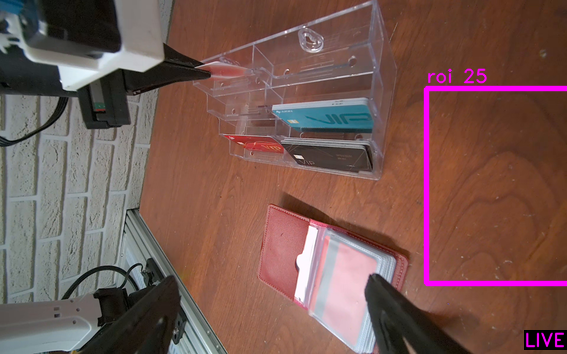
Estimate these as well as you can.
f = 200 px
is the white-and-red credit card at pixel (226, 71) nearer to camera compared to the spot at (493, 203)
No
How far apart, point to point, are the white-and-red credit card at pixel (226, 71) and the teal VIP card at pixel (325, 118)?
~11.3 centimetres
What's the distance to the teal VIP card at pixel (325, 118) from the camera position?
~18.1 centimetres
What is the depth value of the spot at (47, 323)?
~30.0 centimetres
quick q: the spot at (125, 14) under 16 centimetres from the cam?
Yes
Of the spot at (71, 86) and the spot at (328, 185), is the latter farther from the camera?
Yes
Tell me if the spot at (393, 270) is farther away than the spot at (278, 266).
No
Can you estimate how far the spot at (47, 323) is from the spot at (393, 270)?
~48.4 centimetres
